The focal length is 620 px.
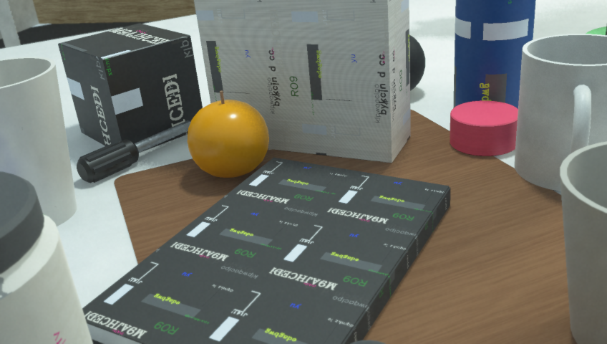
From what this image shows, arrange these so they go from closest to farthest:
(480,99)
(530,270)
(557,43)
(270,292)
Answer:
1. (270,292)
2. (530,270)
3. (557,43)
4. (480,99)

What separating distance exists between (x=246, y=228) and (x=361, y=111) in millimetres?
149

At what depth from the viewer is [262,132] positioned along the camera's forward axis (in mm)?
489

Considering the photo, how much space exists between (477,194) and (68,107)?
476 millimetres

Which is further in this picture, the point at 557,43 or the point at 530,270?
the point at 557,43

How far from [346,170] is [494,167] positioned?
0.12 m

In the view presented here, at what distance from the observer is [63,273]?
0.780ft

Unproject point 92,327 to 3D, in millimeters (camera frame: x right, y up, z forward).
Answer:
(-114, -84, 337)

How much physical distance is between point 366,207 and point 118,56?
10.28 inches

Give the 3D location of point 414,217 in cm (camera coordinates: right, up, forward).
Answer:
(7.1, -2.9, 40.0)

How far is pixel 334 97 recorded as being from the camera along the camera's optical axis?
1.644 feet

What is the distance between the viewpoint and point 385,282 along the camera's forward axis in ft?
1.13

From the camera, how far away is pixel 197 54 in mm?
864

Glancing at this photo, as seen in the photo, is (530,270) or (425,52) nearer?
(530,270)

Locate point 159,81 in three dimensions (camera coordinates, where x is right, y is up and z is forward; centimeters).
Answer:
(-13.0, 8.2, 56.6)

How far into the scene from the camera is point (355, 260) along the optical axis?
1.191ft

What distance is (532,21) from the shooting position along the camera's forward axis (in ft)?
1.72

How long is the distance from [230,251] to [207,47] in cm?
21.8

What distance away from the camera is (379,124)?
1.623ft

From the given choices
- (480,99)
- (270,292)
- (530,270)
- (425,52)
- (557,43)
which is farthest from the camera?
(425,52)

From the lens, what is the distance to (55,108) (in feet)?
1.44

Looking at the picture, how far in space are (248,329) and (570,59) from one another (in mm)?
322

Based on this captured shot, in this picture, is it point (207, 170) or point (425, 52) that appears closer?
point (207, 170)
